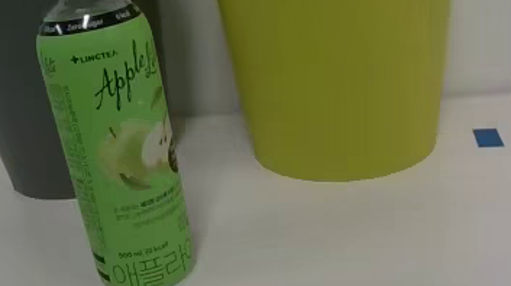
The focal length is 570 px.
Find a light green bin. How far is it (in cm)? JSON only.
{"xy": [335, 0], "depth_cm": 37.6}
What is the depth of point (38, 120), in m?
0.448
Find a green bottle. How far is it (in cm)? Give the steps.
Location: (100, 71)
Edges: (57, 125), (164, 99)
Span in pixels = √((164 - 57)² + (125 - 99)²) = 110 px
Physical span ≈ 6.0 cm
Distance from the camera = focal length × physical span / span in pixels = 570 × 6.0 / 110 = 31.1 cm
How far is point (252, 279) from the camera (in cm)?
34.5
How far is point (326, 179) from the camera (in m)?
0.445
